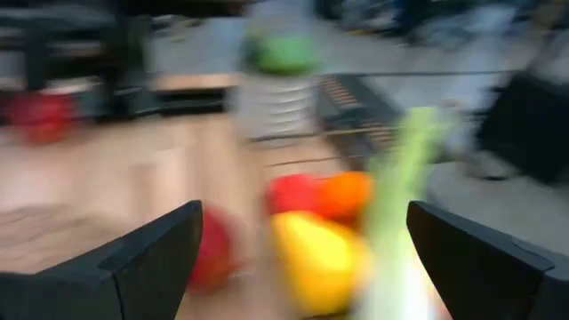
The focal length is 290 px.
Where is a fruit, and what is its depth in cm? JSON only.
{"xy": [323, 250], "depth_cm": 22.8}
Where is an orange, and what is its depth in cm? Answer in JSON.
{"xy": [344, 191], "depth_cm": 29.2}
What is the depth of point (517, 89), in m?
1.74
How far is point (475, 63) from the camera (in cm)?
327.7
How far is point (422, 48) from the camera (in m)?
3.54
